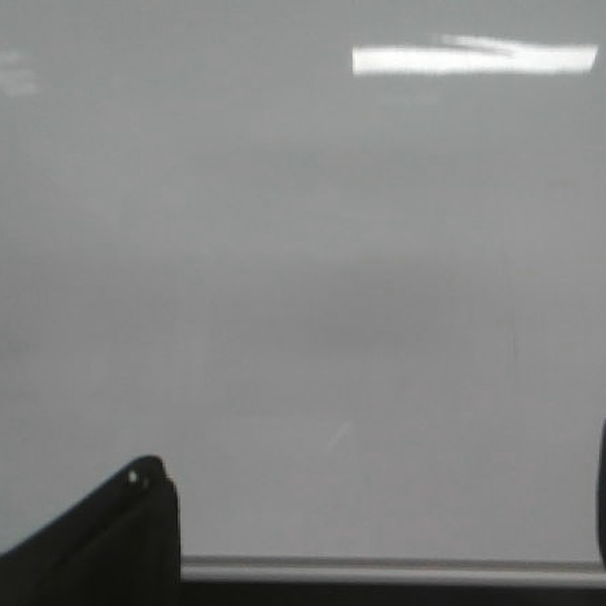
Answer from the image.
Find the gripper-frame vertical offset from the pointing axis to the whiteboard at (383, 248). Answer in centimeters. Down by 2.8 cm
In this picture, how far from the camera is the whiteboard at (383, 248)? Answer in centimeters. 38.0 cm
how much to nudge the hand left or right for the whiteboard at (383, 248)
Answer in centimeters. Left by 0.2 cm
